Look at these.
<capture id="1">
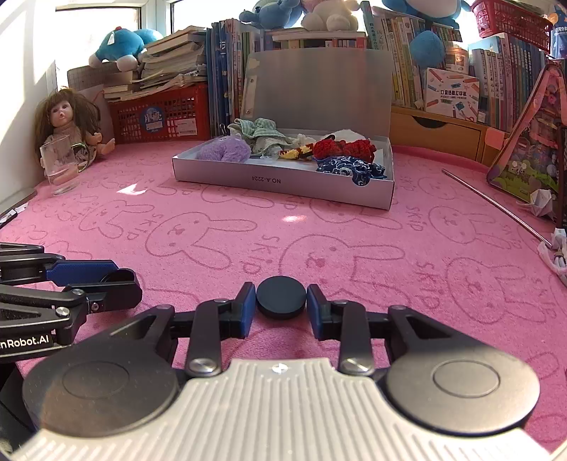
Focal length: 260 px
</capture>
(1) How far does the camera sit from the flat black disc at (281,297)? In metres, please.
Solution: 0.151
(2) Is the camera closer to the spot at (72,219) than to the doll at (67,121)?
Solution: yes
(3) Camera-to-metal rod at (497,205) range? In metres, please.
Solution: 0.287
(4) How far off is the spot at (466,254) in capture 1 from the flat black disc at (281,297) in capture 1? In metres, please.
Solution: 0.189
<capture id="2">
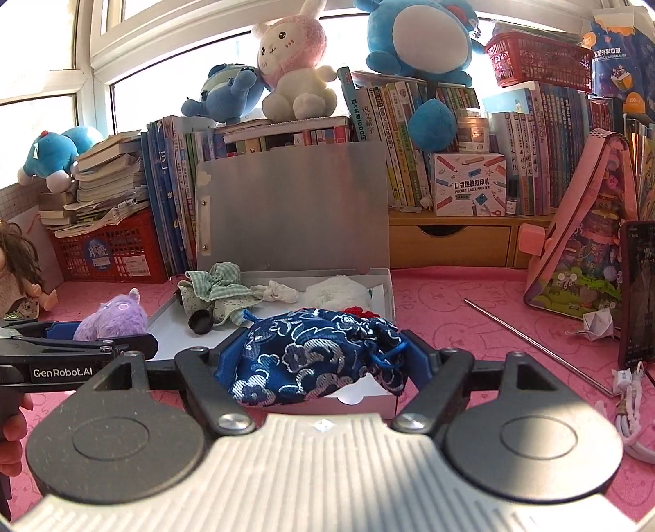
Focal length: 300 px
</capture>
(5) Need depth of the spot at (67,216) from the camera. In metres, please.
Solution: 0.490
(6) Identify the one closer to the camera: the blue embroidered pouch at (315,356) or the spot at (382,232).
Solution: blue embroidered pouch at (315,356)
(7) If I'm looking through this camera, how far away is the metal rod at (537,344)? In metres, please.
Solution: 0.277
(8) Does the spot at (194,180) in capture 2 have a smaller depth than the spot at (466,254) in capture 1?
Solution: no
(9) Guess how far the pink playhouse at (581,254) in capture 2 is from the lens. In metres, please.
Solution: 0.285
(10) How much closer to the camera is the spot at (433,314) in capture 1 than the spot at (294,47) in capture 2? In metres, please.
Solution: 0.289
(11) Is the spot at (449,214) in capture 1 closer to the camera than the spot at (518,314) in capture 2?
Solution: yes
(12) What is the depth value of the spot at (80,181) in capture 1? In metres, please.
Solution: 0.421
